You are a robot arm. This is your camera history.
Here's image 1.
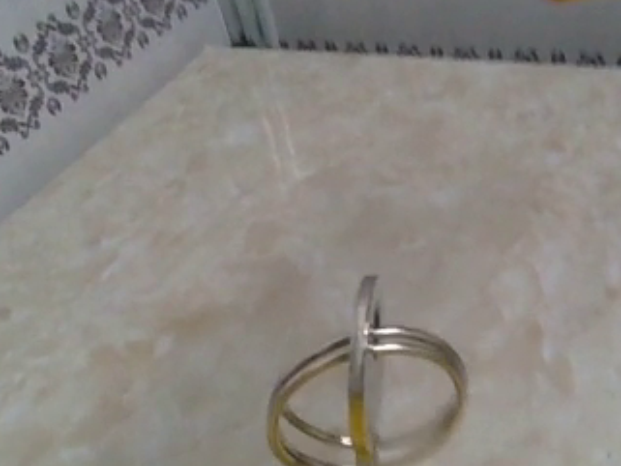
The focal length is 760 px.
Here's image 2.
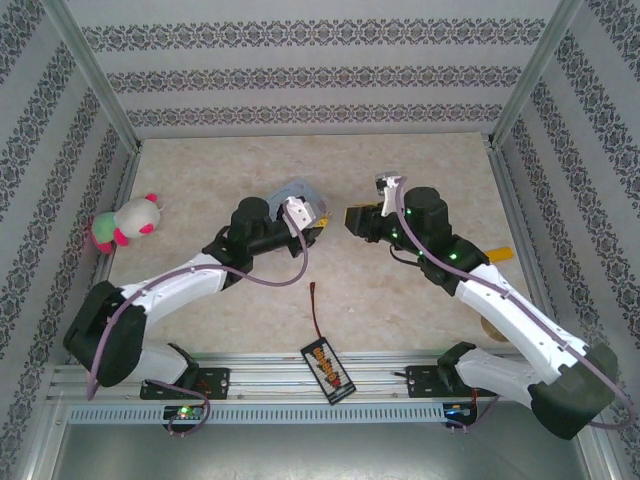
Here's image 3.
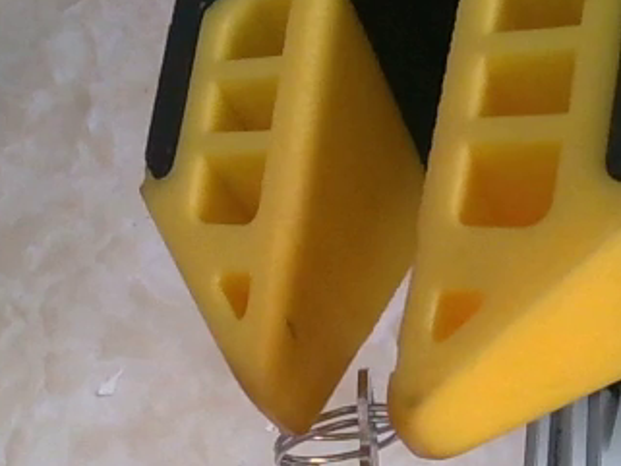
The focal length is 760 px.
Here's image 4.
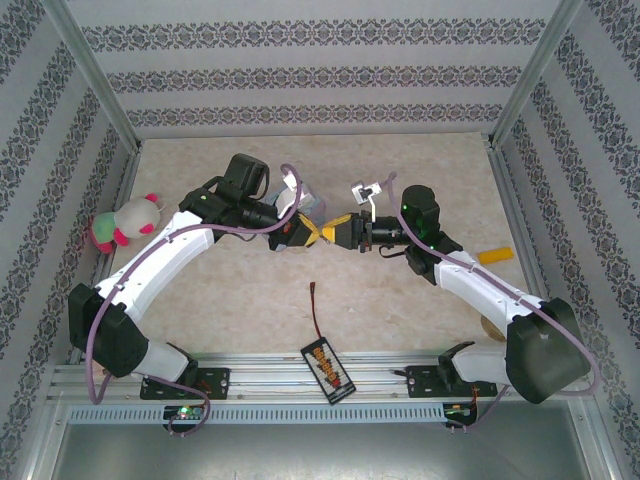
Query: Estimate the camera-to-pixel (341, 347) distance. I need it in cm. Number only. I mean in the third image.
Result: 11.0
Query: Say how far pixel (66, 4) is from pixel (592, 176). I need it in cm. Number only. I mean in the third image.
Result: 43.9
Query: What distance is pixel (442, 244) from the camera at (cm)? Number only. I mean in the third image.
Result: 8.5
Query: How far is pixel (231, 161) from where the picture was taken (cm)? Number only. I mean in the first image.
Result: 59.7
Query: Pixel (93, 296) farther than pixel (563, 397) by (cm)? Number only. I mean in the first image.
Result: 14.4
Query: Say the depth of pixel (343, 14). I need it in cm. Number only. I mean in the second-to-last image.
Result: 11.1
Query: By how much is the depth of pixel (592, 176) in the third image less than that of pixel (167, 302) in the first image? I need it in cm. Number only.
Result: 40.2
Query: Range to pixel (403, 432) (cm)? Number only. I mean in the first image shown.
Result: 36.2
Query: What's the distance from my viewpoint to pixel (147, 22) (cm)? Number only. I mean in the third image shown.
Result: 47.4
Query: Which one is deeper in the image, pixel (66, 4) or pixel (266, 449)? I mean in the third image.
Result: pixel (66, 4)
